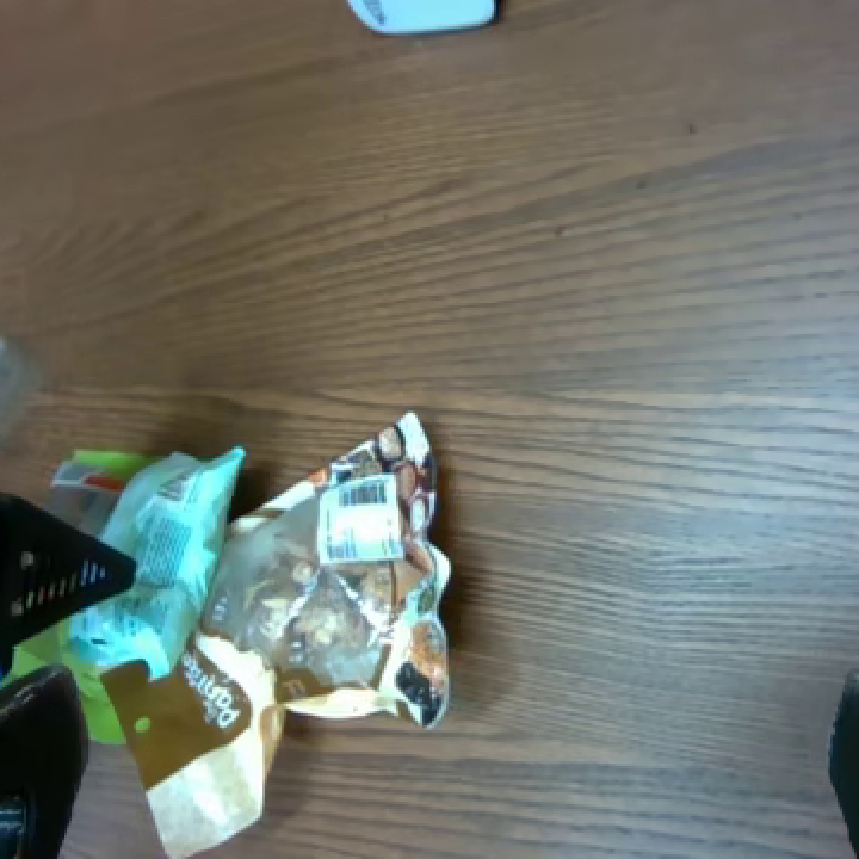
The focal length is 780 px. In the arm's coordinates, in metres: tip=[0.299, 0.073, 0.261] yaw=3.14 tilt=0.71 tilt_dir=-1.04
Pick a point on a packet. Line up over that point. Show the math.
Packet: pixel (320, 645)
Where the gripper would land: (701, 600)
Offset right in the picture ≈ -0.177 m
Offset up in the picture ≈ -0.024 m
Picture right, in the arm's axes = (cos(yaw), sin(yaw)) = (cos(3.14), sin(3.14)) = (-1.000, 0.002)
Picture up, in the arm's axes = (-sin(yaw), cos(yaw)) = (-0.002, -1.000)
Move = offset right · picture right + offset up · picture up = -0.177 · (-1.000, 0.002) + (-0.024) · (-0.002, -1.000) = (0.177, 0.024) m
Target = tip + move = (0.299, 0.073) + (0.177, 0.024) = (0.476, 0.097) m
Distance to move = √(0.177² + 0.024²) = 0.179 m
Already lined up (within 0.02 m)? 0.179 ≥ 0.02, so no
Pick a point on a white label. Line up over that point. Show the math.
White label: pixel (356, 504)
Where the gripper would land: (701, 600)
Offset right in the picture ≈ -0.162 m
Offset up in the picture ≈ 0.045 m
Picture right, in the arm's axes = (cos(yaw), sin(yaw)) = (cos(3.14), sin(3.14)) = (-1.000, 0.002)
Picture up, in the arm's axes = (-sin(yaw), cos(yaw)) = (-0.002, -1.000)
Move = offset right · picture right + offset up · picture up = -0.162 · (-1.000, 0.002) + 0.045 · (-0.002, -1.000) = (0.162, -0.045) m
Target = tip + move = (0.299, 0.073) + (0.162, -0.045) = (0.461, 0.028) m
Distance to move = √(0.162² + (-0.045)²) = 0.168 m
Already lined up (within 0.02 m)? 0.168 ≥ 0.02, so no
